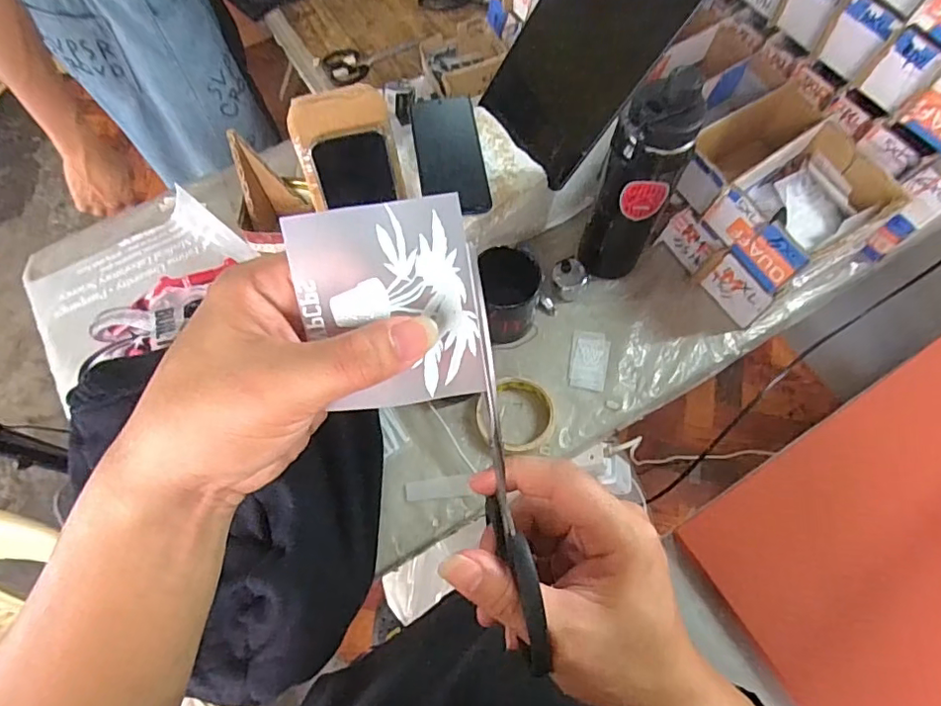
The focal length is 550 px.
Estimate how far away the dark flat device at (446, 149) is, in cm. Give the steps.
Edges: (448, 97), (466, 215)
Real span ≈ 14.4 cm
Apparent span = sqrt((466 - 448)^2 + (215 - 97)^2) = 119 px
Depth = focal length * real span / apparent span = 550 * 14.4 / 119 = 66.6 cm
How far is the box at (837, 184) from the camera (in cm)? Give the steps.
Edges: (732, 247), (867, 154)
Real span ≈ 18.8 cm
Apparent span = sqrt((867 - 732)^2 + (247 - 154)^2) = 164 px
Depth = focal length * real span / apparent span = 550 * 18.8 / 164 = 63.0 cm
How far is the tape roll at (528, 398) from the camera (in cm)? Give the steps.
Edges: (475, 415), (555, 415)
Real span ≈ 9.3 cm
Apparent span = 555 - 475 = 80 px
Depth = focal length * real span / apparent span = 550 * 9.3 / 80 = 63.9 cm
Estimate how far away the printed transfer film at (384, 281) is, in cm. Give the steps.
Edges: (371, 204), (403, 405)
Real span ≈ 8.1 cm
Apparent span = sqrt((403 - 371)^2 + (405 - 204)^2) = 204 px
Depth = focal length * real span / apparent span = 550 * 8.1 / 204 = 21.8 cm
